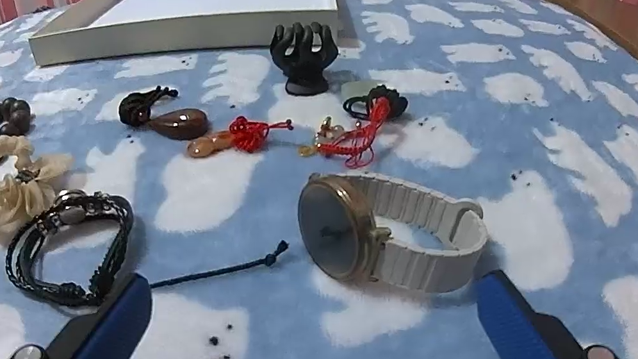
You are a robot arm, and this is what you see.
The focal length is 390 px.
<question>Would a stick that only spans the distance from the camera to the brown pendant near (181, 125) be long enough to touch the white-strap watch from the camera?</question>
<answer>Yes</answer>
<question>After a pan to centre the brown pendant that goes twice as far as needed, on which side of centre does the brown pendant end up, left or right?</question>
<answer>Right</answer>
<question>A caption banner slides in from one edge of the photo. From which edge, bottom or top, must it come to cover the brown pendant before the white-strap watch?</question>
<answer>Top</answer>
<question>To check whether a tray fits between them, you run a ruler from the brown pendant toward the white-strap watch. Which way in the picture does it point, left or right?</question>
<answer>Right</answer>
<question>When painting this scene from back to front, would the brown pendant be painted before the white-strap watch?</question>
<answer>Yes</answer>
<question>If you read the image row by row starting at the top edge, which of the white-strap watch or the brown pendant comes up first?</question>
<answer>The brown pendant</answer>
